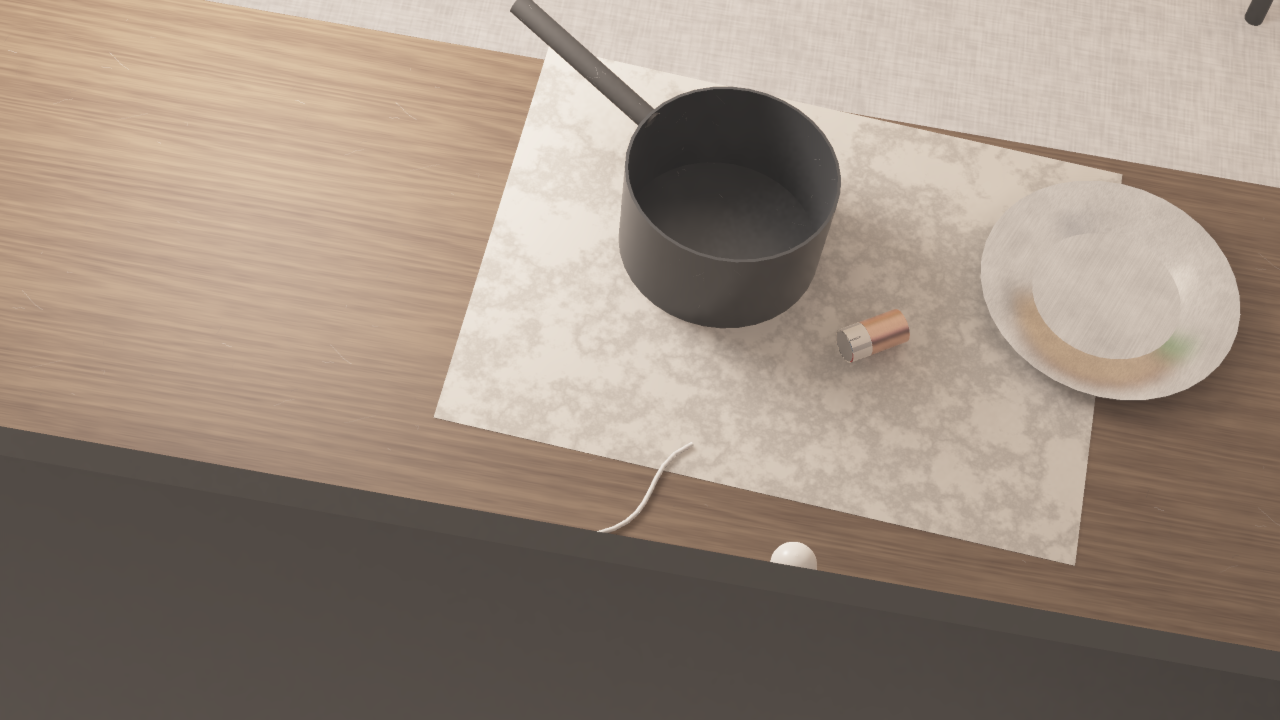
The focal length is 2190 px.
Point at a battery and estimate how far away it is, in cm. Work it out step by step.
Pixel: (872, 335)
Opposite edges: (838, 348), (906, 322)
Size in pixels = sqrt((906 - 838)^2 + (348 - 322)^2) = 73 px
Physical size ≈ 6.9 cm
Depth = focal length * physical size / size in pixels = 2190 * 6.9 / 73 = 207.0 cm
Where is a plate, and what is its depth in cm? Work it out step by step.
Pixel: (1110, 290)
Opposite edges: (988, 236), (1231, 344)
Size in pixels = sqrt((1231 - 988)^2 + (344 - 236)^2) = 266 px
Physical size ≈ 25.1 cm
Depth = focal length * physical size / size in pixels = 2190 * 25.1 / 266 = 206.7 cm
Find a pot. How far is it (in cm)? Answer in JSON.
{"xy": [714, 193], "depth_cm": 213.4}
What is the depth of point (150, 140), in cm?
211.6
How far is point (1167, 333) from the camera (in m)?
2.09
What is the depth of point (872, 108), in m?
3.06
